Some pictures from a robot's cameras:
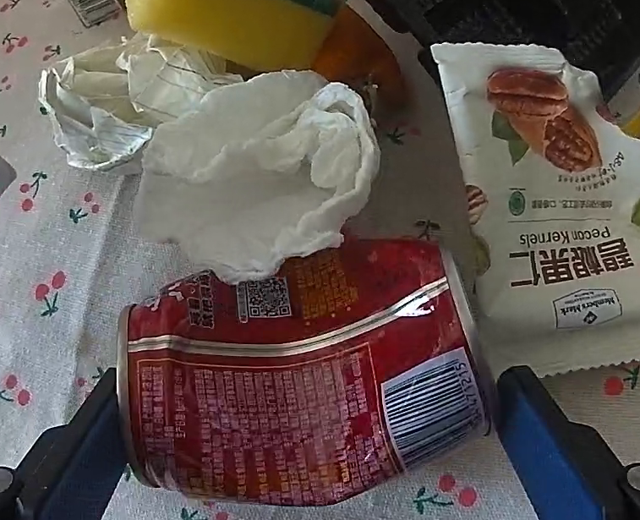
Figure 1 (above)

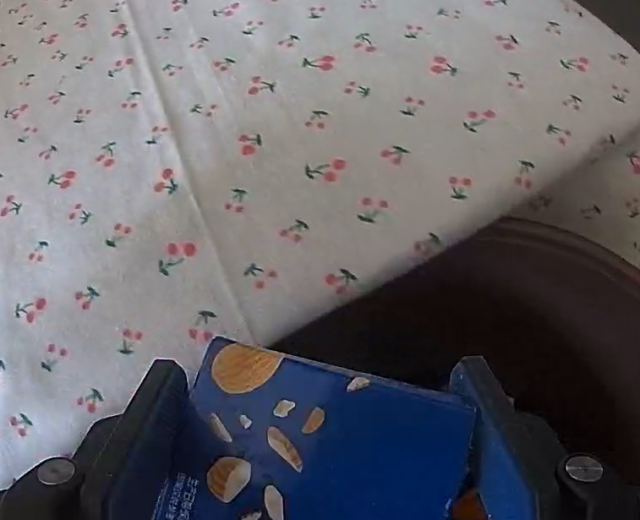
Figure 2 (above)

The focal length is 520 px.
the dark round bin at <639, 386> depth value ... 246 mm
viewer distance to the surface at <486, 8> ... 276 mm
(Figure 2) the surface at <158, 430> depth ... 94 mm
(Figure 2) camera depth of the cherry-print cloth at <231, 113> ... 258 mm
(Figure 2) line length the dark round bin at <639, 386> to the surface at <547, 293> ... 78 mm
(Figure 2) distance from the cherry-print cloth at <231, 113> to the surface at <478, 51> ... 137 mm
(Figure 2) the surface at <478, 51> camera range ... 259 mm
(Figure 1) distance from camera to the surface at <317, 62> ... 162 mm
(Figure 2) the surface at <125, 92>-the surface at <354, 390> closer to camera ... the surface at <354, 390>
